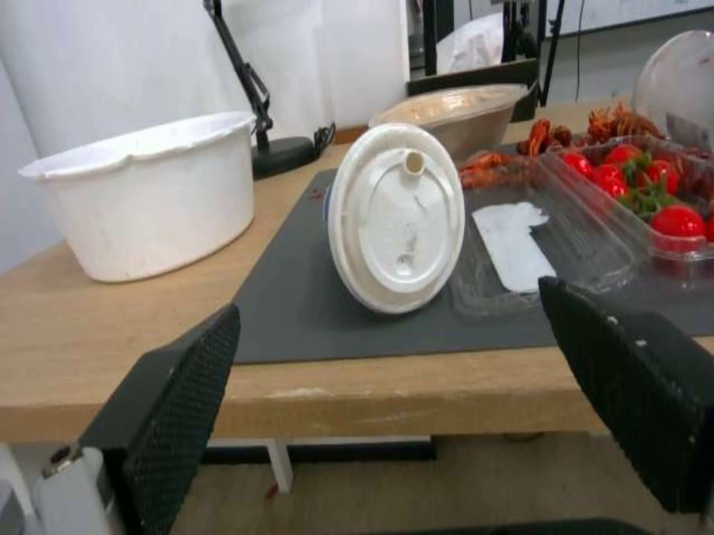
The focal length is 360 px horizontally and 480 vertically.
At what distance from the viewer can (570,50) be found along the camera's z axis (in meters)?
2.46

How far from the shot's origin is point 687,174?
0.975 ft

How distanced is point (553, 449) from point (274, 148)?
1.01 m

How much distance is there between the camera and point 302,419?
21.4 cm

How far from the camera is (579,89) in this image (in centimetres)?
253.9

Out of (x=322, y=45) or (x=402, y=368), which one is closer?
(x=402, y=368)

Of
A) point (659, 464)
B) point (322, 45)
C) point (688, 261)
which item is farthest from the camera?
point (322, 45)

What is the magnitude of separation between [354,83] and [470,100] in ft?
1.03

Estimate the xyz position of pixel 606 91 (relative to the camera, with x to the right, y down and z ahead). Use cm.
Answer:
(174.8, -95.2, 251.2)

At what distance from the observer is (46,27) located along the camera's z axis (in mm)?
778

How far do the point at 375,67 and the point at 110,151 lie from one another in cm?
48.2

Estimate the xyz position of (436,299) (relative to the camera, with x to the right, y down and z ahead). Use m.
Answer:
(0.055, 0.015, 0.251)

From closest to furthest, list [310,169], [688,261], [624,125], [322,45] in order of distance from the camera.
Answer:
1. [688,261]
2. [624,125]
3. [310,169]
4. [322,45]

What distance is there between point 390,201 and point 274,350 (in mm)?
107

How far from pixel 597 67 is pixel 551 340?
295.9 cm

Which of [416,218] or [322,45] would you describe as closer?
[416,218]

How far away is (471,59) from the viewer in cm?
67.3

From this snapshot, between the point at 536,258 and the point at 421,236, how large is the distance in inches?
3.72

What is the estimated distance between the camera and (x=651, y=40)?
2.39 m

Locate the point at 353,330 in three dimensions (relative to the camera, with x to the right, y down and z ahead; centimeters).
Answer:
(-0.2, 3.0, 24.6)

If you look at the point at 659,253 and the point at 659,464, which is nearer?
the point at 659,464

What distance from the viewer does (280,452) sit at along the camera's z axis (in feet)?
3.57

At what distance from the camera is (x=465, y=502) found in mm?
979
